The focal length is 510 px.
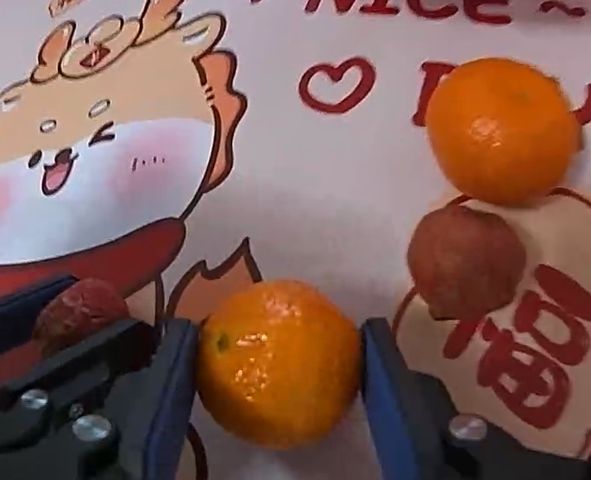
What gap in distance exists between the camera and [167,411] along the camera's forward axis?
90mm

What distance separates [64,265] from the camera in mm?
187

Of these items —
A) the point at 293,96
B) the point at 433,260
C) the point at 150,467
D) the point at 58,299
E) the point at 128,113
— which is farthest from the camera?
the point at 128,113

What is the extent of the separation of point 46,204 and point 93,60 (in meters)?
0.09

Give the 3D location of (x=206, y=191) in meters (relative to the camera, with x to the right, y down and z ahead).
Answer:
(-0.032, -0.018, 0.183)

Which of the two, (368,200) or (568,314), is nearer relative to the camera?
(568,314)

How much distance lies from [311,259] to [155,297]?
2.20 inches

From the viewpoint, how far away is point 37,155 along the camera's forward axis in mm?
221

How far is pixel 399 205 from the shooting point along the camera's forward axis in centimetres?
16.1

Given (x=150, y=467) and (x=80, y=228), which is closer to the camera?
(x=150, y=467)

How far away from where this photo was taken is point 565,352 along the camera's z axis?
12.7 centimetres

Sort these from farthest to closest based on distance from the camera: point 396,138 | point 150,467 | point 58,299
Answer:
1. point 396,138
2. point 58,299
3. point 150,467

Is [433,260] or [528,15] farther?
[528,15]

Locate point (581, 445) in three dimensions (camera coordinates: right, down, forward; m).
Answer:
(0.078, 0.058, 0.115)

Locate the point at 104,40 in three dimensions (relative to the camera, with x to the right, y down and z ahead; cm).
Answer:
(-10.4, -10.8, 24.7)

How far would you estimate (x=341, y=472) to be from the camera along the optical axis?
0.13m

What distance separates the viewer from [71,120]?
0.735 ft

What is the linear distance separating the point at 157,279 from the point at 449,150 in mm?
106

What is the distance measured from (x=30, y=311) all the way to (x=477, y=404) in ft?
0.47

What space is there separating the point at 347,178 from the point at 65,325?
0.10 meters

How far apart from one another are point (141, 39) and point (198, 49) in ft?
0.14

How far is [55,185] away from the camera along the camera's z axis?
0.684ft

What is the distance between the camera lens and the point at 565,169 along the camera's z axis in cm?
12.8
